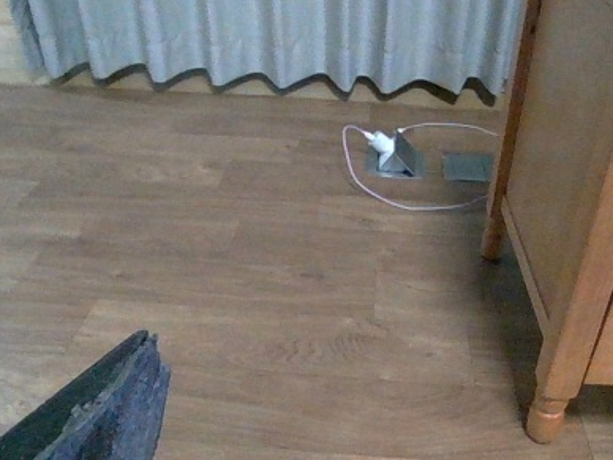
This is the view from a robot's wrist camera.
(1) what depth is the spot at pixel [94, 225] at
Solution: Estimated at 1128 millimeters.
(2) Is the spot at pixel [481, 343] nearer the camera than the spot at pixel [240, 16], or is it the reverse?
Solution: The spot at pixel [481, 343], I think.
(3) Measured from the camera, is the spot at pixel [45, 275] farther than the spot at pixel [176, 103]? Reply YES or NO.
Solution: NO
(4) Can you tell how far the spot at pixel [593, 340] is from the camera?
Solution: It's 605 millimeters away.
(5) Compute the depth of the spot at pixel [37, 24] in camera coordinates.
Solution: The spot at pixel [37, 24] sits about 1559 millimeters away.
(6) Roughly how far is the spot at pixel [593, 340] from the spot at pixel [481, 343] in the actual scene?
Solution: It comes to 269 millimeters.
